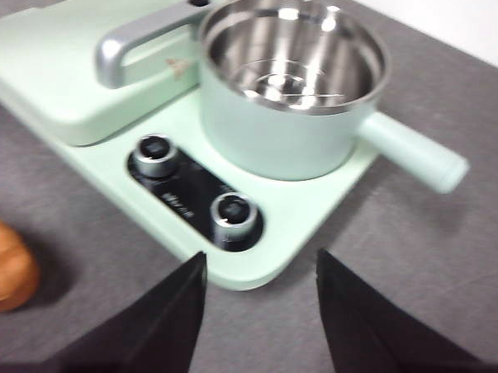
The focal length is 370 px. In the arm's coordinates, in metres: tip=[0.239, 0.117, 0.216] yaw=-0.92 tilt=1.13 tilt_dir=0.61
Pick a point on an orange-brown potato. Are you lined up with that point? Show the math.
Orange-brown potato: at (15, 266)
Spot straight below the gripper: below the image
Offset right in the image ≈ -0.161 m
Offset up in the image ≈ 0.070 m
Image right, in the arm's axes = (cos(yaw), sin(yaw)) = (cos(-0.92), sin(-0.92)) = (0.606, -0.796)
Image up, in the arm's axes = (-sin(yaw), cos(yaw)) = (0.796, 0.606)
Move = offset right × image right + offset up × image up = -0.161 × (0.606, -0.796) + 0.070 × (0.796, 0.606) = (-0.042, 0.171) m
Target = tip + move = (0.239, 0.117) + (-0.042, 0.171) = (0.197, 0.288) m
Length of the move = √((-0.042)² + 0.171²) = 0.176 m
Lined up (within 0.02 m)? 0.176 ≥ 0.02, so no
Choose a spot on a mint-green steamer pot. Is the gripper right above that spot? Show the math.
Mint-green steamer pot: at (293, 75)
Spot straight below the gripper: below the image
Offset right in the image ≈ 0.039 m
Offset up in the image ≈ 0.264 m
Image right, in the arm's axes = (cos(yaw), sin(yaw)) = (cos(-0.92), sin(-0.92)) = (0.606, -0.796)
Image up, in the arm's axes = (-sin(yaw), cos(yaw)) = (0.796, 0.606)
Move = offset right × image right + offset up × image up = 0.039 × (0.606, -0.796) + 0.264 × (0.796, 0.606) = (0.234, 0.129) m
Target = tip + move = (0.239, 0.117) + (0.234, 0.129) = (0.473, 0.246) m
Length of the move = √(0.234² + 0.129²) = 0.267 m
Lined up (within 0.02 m)? 0.267 ≥ 0.02, so no
